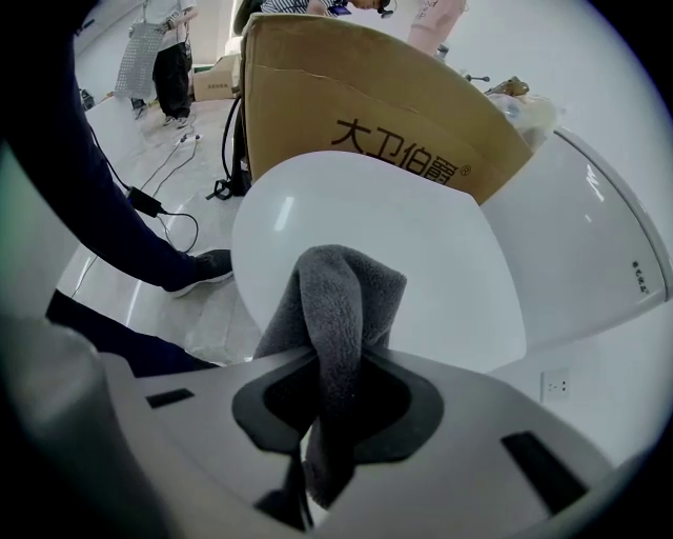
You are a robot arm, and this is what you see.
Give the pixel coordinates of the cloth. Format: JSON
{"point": [340, 300]}
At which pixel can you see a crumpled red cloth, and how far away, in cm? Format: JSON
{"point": null, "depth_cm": null}
